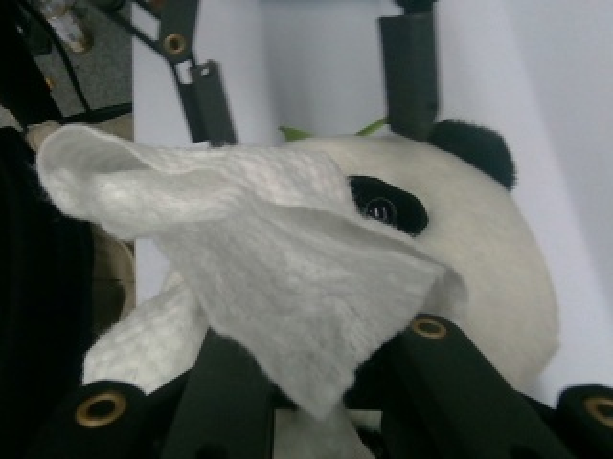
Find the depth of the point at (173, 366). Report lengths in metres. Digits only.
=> 0.081
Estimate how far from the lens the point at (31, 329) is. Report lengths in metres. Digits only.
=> 0.272
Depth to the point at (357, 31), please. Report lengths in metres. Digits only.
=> 0.268
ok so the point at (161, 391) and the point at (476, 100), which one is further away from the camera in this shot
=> point at (476, 100)
